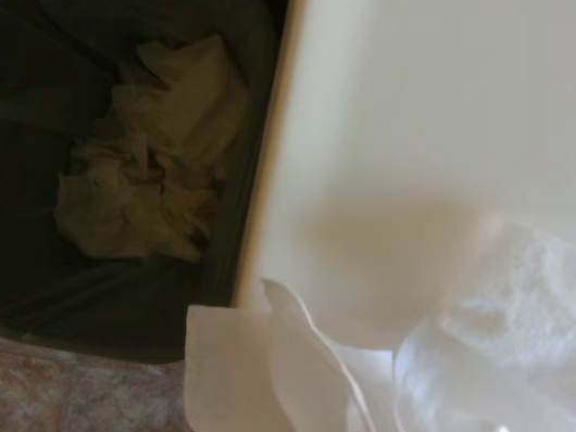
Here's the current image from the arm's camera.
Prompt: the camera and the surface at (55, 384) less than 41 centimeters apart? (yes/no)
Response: No.

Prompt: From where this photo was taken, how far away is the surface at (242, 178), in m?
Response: 0.635 meters.

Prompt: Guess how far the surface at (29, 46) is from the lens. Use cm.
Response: 62.7 centimeters.

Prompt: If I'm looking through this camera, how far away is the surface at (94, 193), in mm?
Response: 743 millimeters.

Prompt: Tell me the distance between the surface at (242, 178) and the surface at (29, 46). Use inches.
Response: 9.5 inches.

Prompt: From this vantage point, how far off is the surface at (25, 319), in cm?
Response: 61.1 centimeters.

